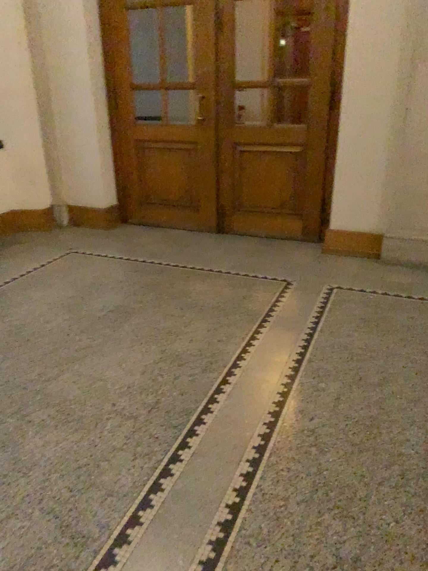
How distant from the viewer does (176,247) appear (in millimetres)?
4453

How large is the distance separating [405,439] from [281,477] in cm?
59

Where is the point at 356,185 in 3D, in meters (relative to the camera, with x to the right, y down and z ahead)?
(1.20, -0.79, 3.94)

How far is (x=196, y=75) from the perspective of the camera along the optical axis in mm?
4391

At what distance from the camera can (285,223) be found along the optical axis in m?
4.57

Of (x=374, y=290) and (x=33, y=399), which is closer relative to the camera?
(x=33, y=399)

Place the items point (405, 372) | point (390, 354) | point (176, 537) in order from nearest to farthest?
point (176, 537) → point (405, 372) → point (390, 354)

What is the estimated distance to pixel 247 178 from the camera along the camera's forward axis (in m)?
4.55

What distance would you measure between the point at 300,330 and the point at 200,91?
2.63 metres

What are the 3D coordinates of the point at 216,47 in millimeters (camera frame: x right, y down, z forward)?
(28, -2078, 4215)

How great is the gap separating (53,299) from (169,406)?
1567 mm

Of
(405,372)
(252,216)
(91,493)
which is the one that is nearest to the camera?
(91,493)

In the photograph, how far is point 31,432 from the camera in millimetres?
2094

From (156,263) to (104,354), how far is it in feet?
4.93

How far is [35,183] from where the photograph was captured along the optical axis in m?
4.97

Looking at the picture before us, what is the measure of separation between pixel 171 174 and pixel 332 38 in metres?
1.93

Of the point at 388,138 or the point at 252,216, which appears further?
the point at 252,216

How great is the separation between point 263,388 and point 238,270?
1.64 metres

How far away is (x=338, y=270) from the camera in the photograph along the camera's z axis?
3.88m

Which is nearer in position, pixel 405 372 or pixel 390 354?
pixel 405 372

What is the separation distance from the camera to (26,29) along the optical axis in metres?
4.53

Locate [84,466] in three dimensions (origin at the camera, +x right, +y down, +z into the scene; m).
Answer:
(-0.52, 0.76, 1.91)

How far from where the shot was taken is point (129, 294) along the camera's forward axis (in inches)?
136
